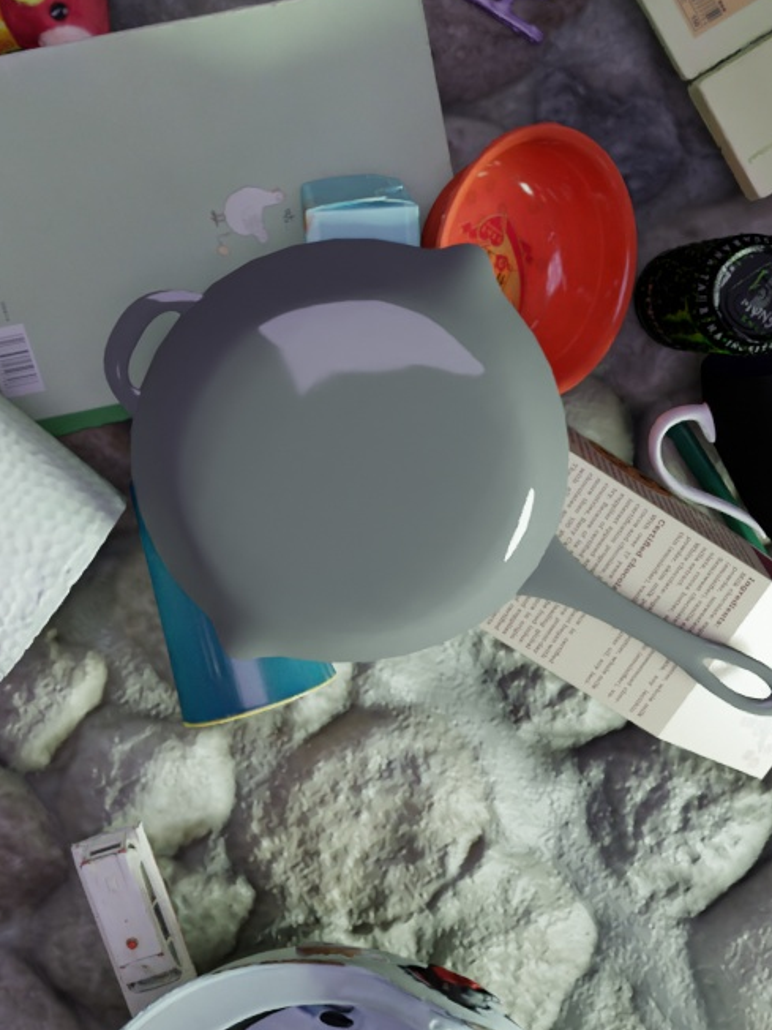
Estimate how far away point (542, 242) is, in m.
0.671
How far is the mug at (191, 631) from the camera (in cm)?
70.7
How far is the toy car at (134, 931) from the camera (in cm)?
73.9
